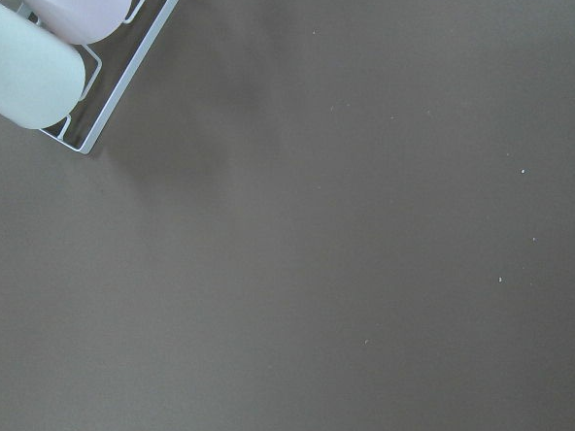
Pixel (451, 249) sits 40.2cm from the camera.
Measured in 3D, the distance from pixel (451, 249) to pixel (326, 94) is 18.1cm.
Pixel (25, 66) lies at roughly 31.3cm from the camera.
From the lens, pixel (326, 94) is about 42.1cm away.
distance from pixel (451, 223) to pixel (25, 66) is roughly 35.6cm
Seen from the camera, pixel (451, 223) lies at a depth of 40.3cm.
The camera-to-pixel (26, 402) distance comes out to 43.1cm.
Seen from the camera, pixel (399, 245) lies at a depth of 40.6cm.
